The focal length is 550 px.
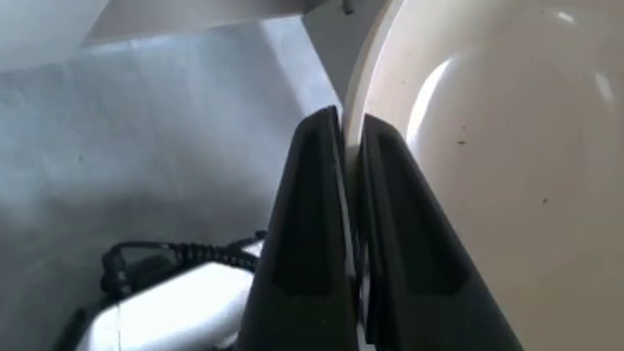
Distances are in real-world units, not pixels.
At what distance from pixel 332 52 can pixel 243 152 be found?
0.707 ft

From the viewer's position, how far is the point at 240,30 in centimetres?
89.9

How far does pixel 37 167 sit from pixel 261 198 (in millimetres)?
342

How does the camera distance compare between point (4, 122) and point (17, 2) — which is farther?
point (4, 122)

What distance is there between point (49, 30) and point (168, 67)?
0.988 feet

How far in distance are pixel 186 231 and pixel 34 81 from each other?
0.298m

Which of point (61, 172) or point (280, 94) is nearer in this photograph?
point (61, 172)

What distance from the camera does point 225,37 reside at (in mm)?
885

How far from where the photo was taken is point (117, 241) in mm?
765

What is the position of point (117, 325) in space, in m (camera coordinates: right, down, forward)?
(-0.194, 0.149, 0.546)

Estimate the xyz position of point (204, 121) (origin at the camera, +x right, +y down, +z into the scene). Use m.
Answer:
(-0.169, -0.086, 0.853)

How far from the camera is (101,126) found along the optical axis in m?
0.762

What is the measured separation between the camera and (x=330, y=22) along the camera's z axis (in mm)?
806

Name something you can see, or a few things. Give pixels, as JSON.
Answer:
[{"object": "deep cream bowl", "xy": [611, 151]}]

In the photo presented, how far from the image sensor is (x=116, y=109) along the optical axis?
2.546 feet

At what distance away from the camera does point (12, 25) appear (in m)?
0.478

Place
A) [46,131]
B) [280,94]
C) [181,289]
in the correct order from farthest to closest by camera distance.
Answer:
[280,94]
[46,131]
[181,289]

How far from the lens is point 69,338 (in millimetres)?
546
